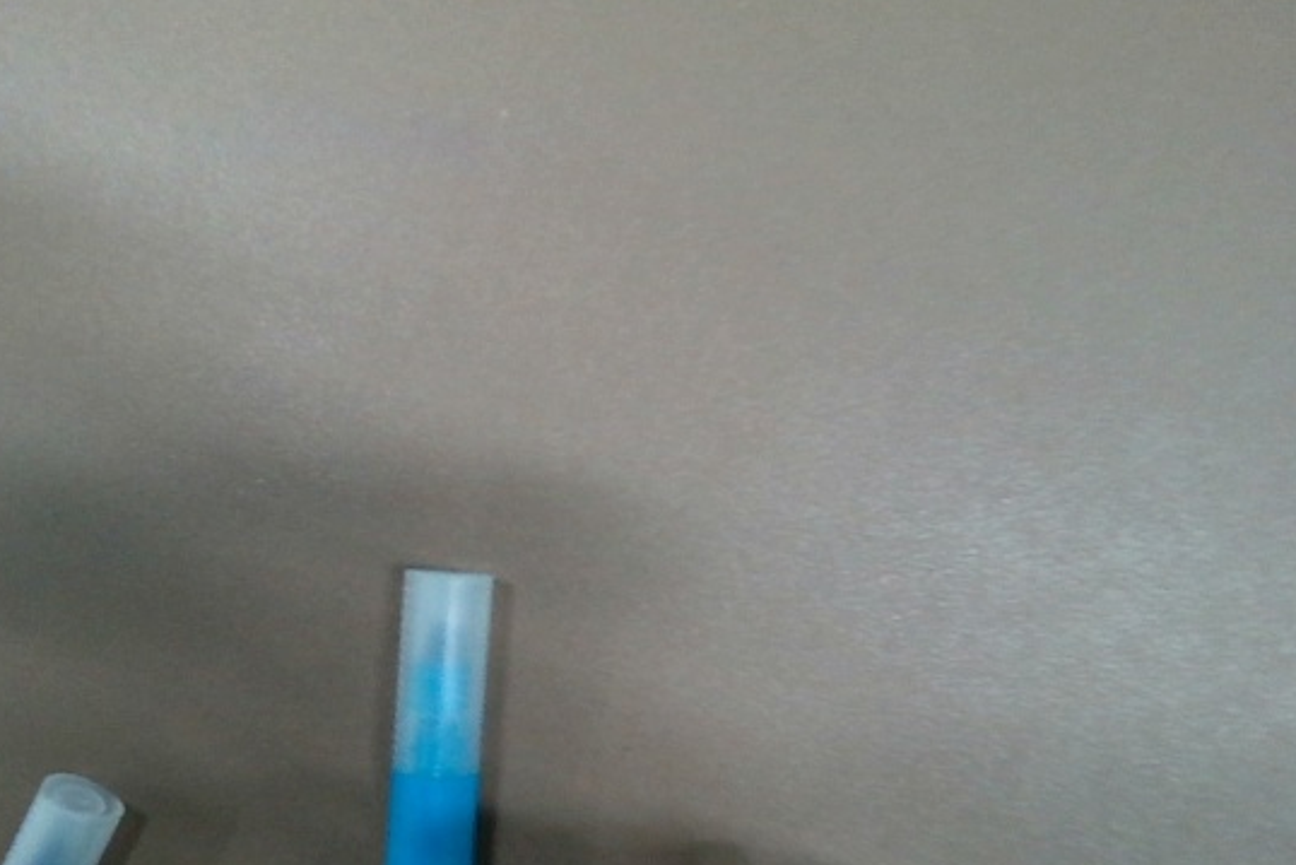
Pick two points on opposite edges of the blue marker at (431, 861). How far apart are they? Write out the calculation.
Real span ≈ 1.4 cm
Edges: (387, 858), (471, 864)
Span in the image = √((471 - 387)² + (864 - 858)²) = 84 px
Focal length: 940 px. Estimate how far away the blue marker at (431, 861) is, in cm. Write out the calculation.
Depth = focal length · real span / span in the image = 940 · 1.4 / 84 = 15.7 cm
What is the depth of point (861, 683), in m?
0.162
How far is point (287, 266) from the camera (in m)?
0.171
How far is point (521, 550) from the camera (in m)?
0.167
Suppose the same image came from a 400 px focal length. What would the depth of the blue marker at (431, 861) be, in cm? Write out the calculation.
Depth = focal length · real span / span in the image = 400 · 1.4 / 84 = 6.7 cm
